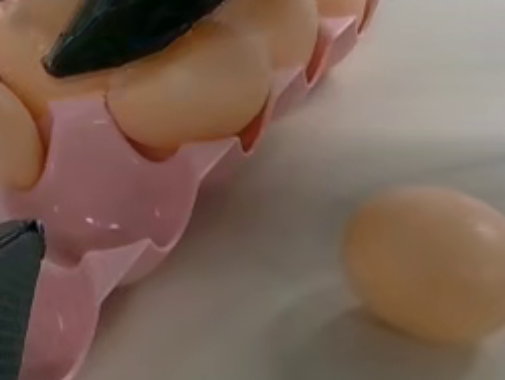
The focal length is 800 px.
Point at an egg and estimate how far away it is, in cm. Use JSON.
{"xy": [433, 259], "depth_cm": 18.3}
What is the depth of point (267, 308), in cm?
22.3
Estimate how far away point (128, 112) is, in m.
0.206
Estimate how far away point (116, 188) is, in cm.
20.9
